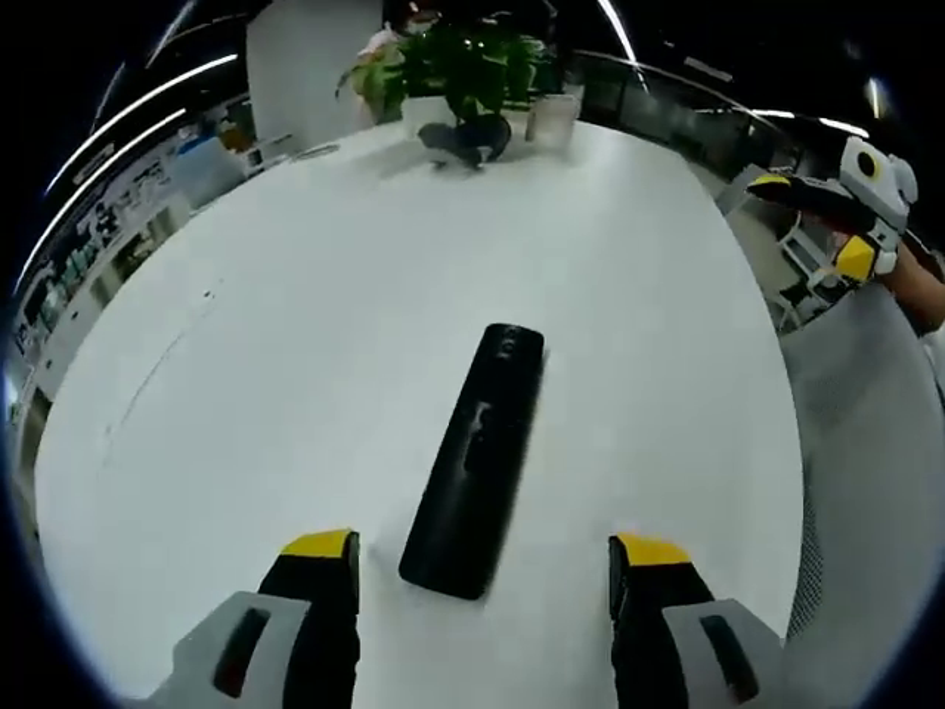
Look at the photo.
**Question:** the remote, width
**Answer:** 4.2 centimetres.

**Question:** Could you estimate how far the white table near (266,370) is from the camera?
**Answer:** 19.2 centimetres.

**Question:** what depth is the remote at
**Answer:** 14.8 centimetres.

